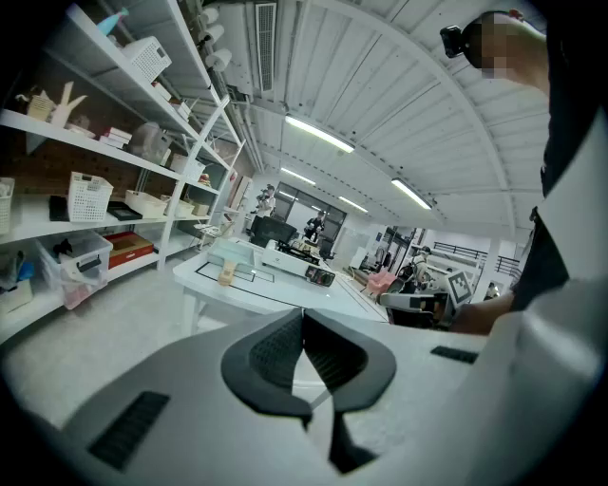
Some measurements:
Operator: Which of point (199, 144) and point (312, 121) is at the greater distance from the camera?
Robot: point (312, 121)
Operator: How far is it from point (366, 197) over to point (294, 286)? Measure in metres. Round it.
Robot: roughly 5.0 m
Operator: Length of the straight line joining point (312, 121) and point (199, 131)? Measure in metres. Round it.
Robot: roughly 1.8 m
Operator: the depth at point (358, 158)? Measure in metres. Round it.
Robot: roughly 2.7 m
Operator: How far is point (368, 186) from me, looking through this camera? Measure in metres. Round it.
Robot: roughly 3.8 m
